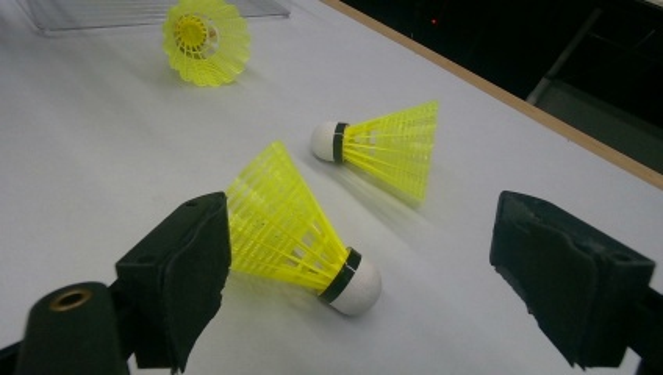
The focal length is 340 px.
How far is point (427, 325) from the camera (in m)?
0.17
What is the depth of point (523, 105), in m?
0.44
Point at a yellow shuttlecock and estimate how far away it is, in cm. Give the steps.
Pixel: (288, 249)
Edges: (236, 178), (333, 307)
Span in pixels = √((333 - 236)² + (307 - 178)²) = 161 px
Actual span ≈ 7.0 cm
Distance = focal length · actual span / span in pixels = 340 · 7.0 / 161 = 14.8 cm
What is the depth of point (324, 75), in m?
0.33
